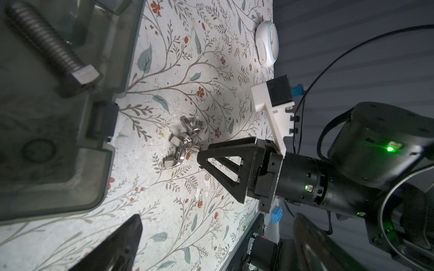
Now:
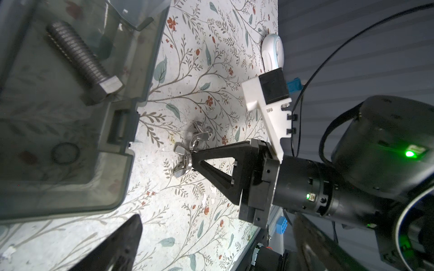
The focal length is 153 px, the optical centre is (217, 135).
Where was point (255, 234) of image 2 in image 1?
[251, 224]
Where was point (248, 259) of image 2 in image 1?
[244, 249]
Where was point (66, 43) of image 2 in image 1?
[29, 27]
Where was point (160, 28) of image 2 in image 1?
[138, 11]
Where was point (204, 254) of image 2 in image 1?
[199, 246]
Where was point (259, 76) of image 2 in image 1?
moved
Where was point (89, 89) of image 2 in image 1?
[62, 80]
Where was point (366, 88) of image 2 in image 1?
[361, 77]
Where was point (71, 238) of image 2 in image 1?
[52, 239]
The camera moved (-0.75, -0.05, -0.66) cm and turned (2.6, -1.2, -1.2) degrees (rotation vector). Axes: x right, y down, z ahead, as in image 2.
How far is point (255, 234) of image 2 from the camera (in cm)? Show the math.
In image 1: (251, 224)
Lens distortion: small, but non-square pixels can throw off triangulation
Estimated depth ≈ 41.0 cm
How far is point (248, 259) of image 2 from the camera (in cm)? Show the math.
In image 1: (244, 249)
Lens distortion: small, but non-square pixels can throw off triangulation
Estimated depth ≈ 35.8 cm
